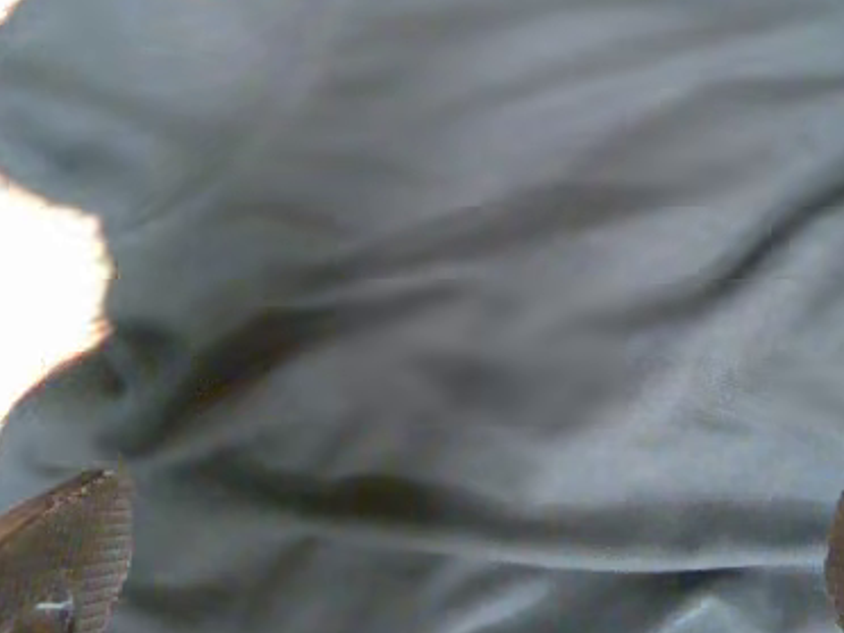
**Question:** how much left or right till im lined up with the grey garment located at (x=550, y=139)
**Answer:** Right 0.026 meters.

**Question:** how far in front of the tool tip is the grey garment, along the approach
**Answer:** Approximately 0.205 meters.

